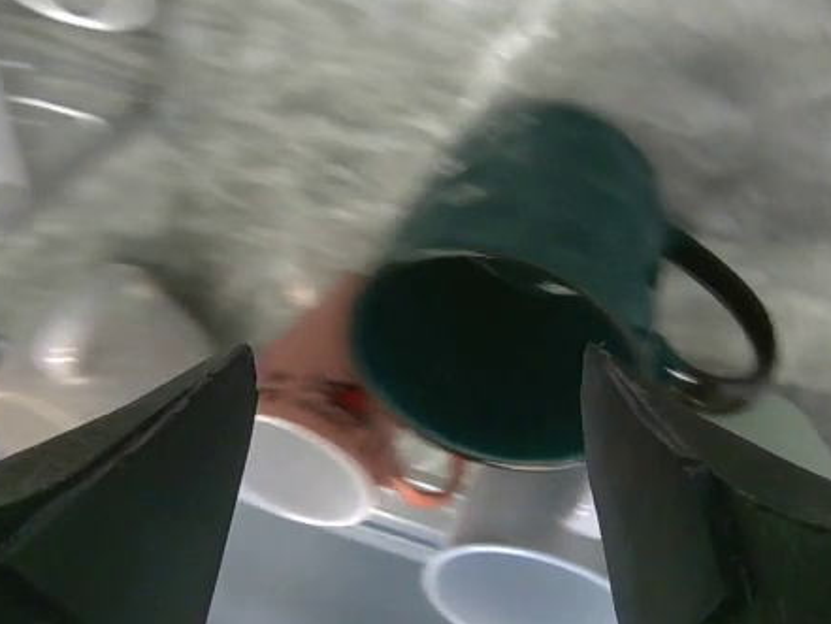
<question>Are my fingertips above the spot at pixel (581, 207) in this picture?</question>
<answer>no</answer>
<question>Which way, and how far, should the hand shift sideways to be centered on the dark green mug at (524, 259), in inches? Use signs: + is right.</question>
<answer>1.0</answer>
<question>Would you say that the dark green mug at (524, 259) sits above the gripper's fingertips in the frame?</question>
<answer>yes</answer>
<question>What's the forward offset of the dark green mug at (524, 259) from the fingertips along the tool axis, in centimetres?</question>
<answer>3.5</answer>
